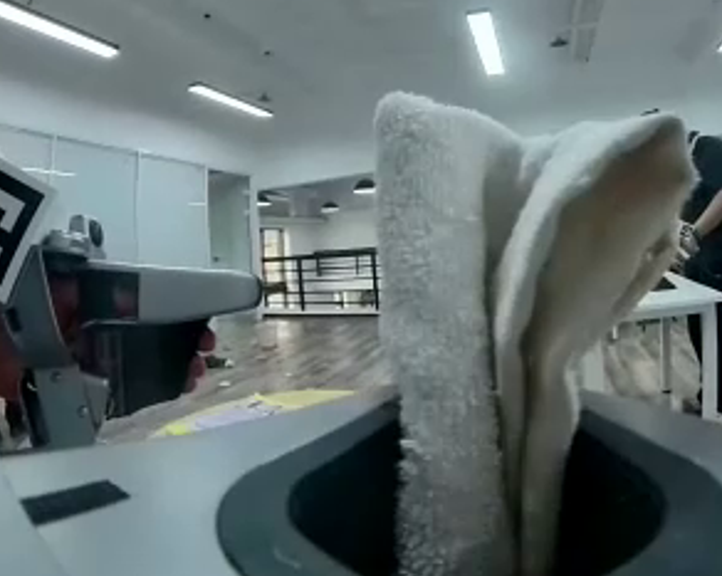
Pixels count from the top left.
> How far is pixel [700, 13] from where the picture was taken? Reply in plain English.
From the lens, pixel [700, 13] is about 2.17 m away.
> Which sits in front relative to the camera, pixel [233, 203] or pixel [644, 23]? Reply in plain English.
Of pixel [233, 203] and pixel [644, 23], the shallower in depth is pixel [644, 23].
> What depth would a depth sensor at the camera report for pixel [159, 231]? Reply in plain English.
Looking through the camera, pixel [159, 231] is about 4.81 m away.
